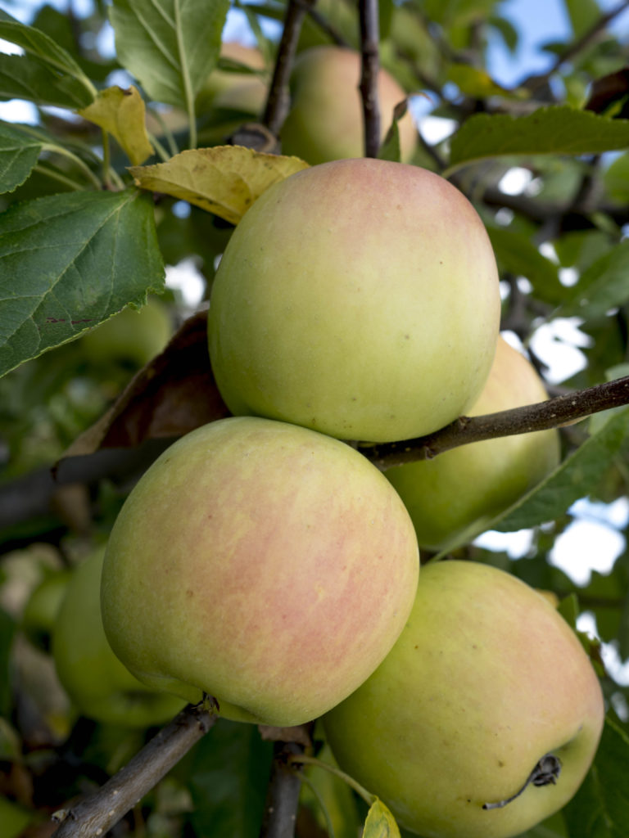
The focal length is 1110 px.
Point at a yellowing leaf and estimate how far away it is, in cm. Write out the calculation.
Pixel: (218, 177)
Edges: (136, 181), (307, 168)
Apparent size = √((307 − 136)² + (181 − 168)²) = 171 px
Real size ≈ 4.5 cm
Depth = focal length × real size ÷ apparent size = 1110 × 4.5 ÷ 171 = 29.2 cm
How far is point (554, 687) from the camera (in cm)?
28.0
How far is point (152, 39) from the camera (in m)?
0.331
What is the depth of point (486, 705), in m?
0.274
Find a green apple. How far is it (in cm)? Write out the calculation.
Pixel: (260, 569)
Edges: (104, 605), (414, 534)
Apparent size = √((414 − 104)² + (605 − 534)²) = 318 px
Real size ≈ 7.1 cm
Depth = focal length × real size ÷ apparent size = 1110 × 7.1 ÷ 318 = 24.8 cm
